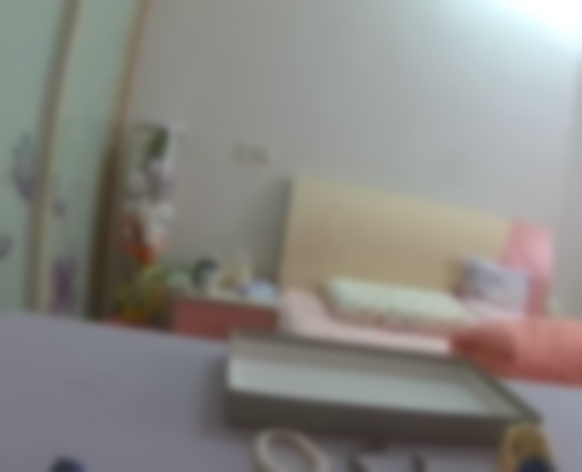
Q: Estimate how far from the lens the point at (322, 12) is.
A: 2.48 meters.
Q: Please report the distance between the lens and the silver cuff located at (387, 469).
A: 0.39 meters.
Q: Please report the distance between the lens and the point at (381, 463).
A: 0.40 meters.
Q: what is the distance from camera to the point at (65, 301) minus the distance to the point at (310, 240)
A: -0.55 meters.
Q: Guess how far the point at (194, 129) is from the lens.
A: 2.46 meters.
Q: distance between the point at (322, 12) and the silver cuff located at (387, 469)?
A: 2.50 meters.
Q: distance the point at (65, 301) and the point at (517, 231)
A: 2.27 meters.
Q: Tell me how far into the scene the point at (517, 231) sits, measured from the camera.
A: 2.59 meters.
